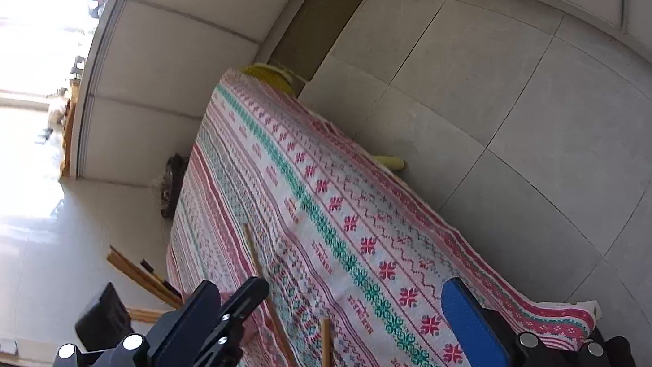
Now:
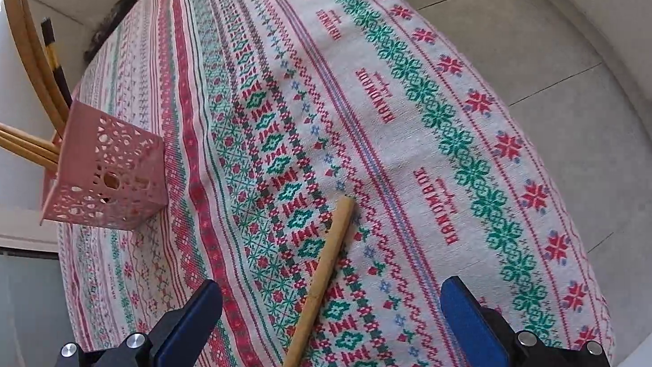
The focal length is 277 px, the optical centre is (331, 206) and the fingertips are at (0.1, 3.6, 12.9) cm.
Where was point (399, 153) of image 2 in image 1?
[339, 289]
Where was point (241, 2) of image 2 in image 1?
[248, 189]
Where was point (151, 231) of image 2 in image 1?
[255, 346]
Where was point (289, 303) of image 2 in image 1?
out of view
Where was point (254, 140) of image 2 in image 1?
[283, 291]
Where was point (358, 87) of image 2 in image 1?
[314, 255]
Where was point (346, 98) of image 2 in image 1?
[311, 262]
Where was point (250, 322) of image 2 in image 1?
out of view
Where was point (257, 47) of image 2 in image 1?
[267, 230]
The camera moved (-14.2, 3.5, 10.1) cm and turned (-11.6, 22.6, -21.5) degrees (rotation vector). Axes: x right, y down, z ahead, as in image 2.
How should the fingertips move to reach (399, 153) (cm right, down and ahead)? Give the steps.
In image 1: (339, 289)
Lens distortion: small
With the camera's turn undone = (339, 289) rotated by (11.6, -22.6, 21.5) degrees = (206, 212)
Disparity in x = 206 − 399 = -193 px
Pixels from centre = 206 − 331 = -125 px
Depth = (focal length × move right − pixels from centre × move ahead) / disparity = (277 × (-14.2) − (-125) × 10.1) / (-193) = (-3933.4 − (-1262.5)) / (-193) = -2670.9 / (-193) = 13.8 cm
Right of the camera = (x − centre x) × depth / focal length = (399 − 331) × 13.8 / 277 = 3.4 cm
Down from the camera = (y − centre y) × depth / focal length = (153 − 206) × 13.8 / 277 = -2.6 cm
Offset = (right, down, depth) − fingertips = (3.4, -2.6, 13.8) − (0.1, 3.6, 12.9) = (3.3, -6.2, 0.9) cm
Between the fingers? no
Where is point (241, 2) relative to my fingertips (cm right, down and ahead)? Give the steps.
In image 1: (248, 189)
Lens distortion: too large to triangulate
Depth ≈ 20.9 cm
Right of the camera ≈ -9.0 cm
Down from the camera ≈ -20.4 cm
Offset = (right, down, depth) − fingertips = (-9.0, -20.4, 20.9) − (0.1, 3.6, 12.9) = (-9.1, -24.0, 8.0) cm
Between the fingers? no
